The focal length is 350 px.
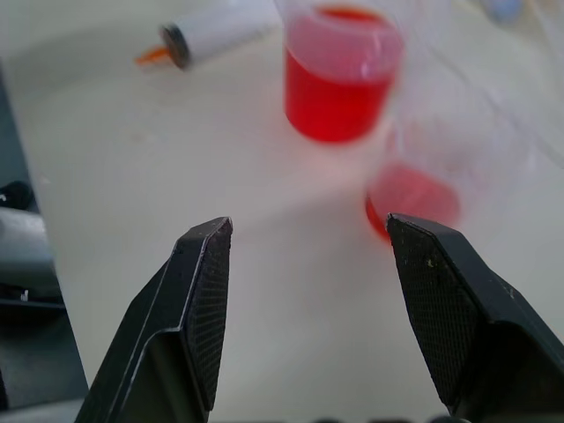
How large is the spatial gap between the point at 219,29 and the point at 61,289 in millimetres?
262

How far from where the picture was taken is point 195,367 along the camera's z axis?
63 mm

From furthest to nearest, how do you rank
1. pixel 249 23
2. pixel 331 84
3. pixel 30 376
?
pixel 30 376 > pixel 249 23 > pixel 331 84

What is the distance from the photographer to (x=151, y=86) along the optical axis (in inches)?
11.99

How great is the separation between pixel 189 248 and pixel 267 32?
1.080 ft

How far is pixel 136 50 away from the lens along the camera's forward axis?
32.6cm

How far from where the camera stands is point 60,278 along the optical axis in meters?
0.218

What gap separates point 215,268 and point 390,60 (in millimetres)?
207

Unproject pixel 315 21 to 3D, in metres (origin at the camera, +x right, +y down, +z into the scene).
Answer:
(0.022, -0.116, 0.213)

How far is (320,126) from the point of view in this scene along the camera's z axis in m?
0.270

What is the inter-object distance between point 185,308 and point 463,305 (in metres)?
0.050

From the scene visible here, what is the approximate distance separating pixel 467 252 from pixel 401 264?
26mm

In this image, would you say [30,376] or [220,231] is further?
[30,376]

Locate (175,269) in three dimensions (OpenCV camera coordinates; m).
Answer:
(-0.020, 0.011, 0.067)

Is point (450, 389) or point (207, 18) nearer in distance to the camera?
point (450, 389)

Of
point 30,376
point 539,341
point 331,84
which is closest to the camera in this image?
point 539,341

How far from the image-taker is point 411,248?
0.086m

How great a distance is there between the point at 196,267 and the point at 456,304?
0.163 feet

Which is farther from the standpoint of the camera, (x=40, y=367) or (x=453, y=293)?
(x=40, y=367)

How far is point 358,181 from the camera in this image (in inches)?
10.34

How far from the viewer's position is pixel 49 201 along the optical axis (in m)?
0.246

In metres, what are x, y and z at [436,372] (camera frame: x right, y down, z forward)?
(0.033, 0.034, 0.073)

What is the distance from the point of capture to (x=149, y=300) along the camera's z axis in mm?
63
